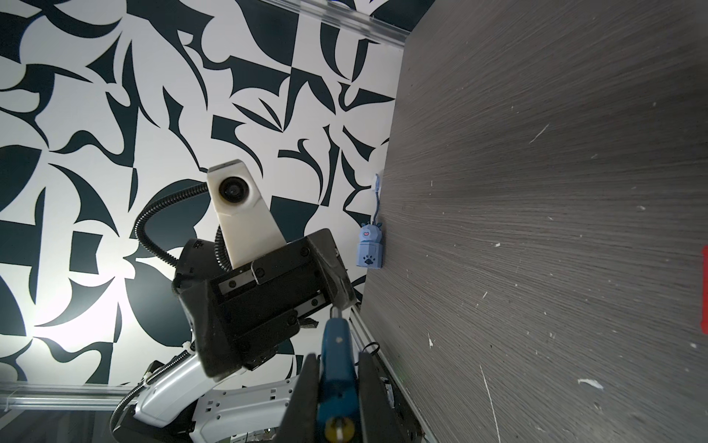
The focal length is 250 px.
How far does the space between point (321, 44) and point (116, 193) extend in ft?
2.106

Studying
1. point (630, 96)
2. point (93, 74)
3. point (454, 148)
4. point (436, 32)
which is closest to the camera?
point (630, 96)

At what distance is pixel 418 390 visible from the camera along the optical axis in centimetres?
39.0

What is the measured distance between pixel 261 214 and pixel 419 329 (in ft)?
1.107

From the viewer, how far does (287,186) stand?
700 millimetres

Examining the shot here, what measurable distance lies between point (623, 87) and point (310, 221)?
0.616 meters

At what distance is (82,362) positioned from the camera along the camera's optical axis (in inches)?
24.80

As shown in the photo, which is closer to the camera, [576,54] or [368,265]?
[576,54]

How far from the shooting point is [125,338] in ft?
2.117

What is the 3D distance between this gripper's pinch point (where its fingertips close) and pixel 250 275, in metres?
0.127

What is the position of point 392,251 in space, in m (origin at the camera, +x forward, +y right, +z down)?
(0.554, 0.122, 0.058)

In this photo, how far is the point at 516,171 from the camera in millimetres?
277

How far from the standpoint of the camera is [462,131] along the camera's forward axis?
382 mm

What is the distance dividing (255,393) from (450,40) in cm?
67.2

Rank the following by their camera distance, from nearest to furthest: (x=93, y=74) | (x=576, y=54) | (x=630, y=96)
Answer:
(x=630, y=96), (x=576, y=54), (x=93, y=74)

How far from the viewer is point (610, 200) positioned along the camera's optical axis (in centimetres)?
19.4

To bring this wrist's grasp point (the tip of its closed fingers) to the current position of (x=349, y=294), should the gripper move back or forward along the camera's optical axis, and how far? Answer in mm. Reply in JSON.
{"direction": "forward", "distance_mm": 55}

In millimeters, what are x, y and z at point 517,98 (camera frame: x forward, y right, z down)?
(292, 211, -139)

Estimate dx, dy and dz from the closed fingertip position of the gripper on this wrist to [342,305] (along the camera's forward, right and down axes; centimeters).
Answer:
(6.8, 0.4, -0.1)

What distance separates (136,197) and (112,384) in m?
0.467

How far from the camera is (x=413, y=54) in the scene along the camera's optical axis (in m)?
0.599

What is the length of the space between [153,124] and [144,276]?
1.185 feet

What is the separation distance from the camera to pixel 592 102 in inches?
8.51

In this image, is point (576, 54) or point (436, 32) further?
point (436, 32)

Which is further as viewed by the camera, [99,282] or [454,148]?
[99,282]

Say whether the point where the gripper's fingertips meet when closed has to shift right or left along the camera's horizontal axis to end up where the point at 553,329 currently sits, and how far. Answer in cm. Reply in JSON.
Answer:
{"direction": "right", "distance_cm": 19.2}

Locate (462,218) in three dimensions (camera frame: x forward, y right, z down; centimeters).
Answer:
(35.1, 17.7, -0.8)
